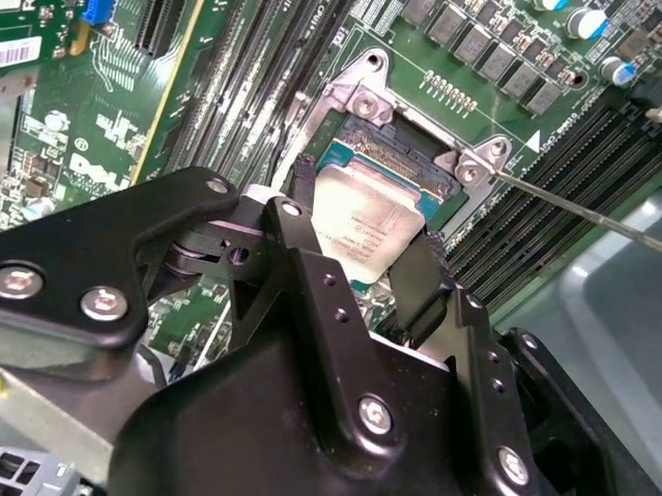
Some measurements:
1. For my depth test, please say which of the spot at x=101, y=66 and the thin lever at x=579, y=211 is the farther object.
the spot at x=101, y=66
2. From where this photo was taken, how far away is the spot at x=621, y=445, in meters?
0.09 m
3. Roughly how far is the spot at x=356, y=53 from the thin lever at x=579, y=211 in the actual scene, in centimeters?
9 cm
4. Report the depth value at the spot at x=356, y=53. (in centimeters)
14 cm
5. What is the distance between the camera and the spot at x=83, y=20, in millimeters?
128 mm
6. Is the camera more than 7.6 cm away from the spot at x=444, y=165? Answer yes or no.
yes
